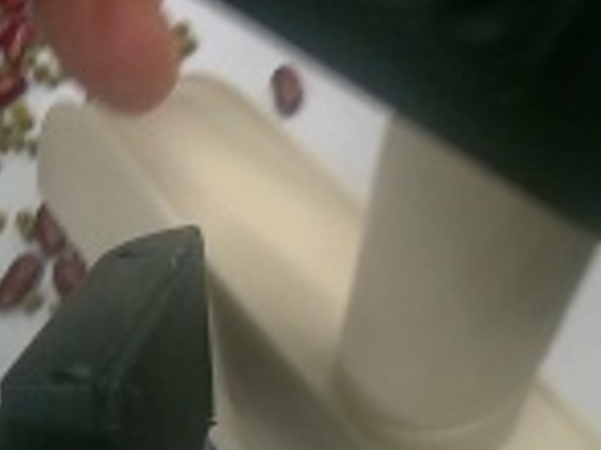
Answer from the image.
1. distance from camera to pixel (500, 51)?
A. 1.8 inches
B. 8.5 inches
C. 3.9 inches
A. 1.8 inches
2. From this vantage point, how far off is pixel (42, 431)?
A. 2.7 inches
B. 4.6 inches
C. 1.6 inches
A. 2.7 inches
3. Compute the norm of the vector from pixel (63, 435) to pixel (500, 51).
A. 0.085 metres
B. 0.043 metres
B. 0.043 metres
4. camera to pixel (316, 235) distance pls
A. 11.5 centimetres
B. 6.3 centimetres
A. 11.5 centimetres
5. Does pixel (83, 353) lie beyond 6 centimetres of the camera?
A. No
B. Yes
B. Yes
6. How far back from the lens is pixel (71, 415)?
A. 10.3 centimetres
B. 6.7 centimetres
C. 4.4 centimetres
B. 6.7 centimetres
